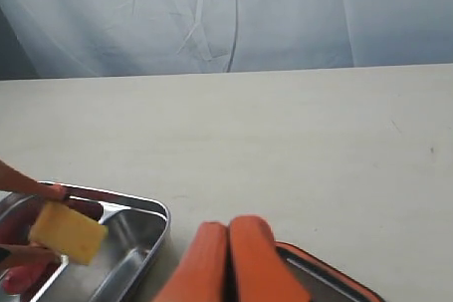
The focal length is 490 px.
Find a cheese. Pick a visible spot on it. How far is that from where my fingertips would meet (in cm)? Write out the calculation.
Where the fingertips would meet: at (233, 262), depth ≈ 12.0 cm
Cheese: at (67, 232), depth ≈ 42.0 cm
Ahead = object depth - fingertip depth = 42.0 - 12.0 = 30.0 cm
Right of the fingertips ≈ -13.8 cm
Down from the fingertips ≈ 5.9 cm
Distance = √(ahead² + right² + down²) = √(30.0² + (-13.8)² + 5.9²) = 33.5 cm
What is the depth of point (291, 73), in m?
0.75
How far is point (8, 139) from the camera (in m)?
0.80
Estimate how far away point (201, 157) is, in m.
0.62
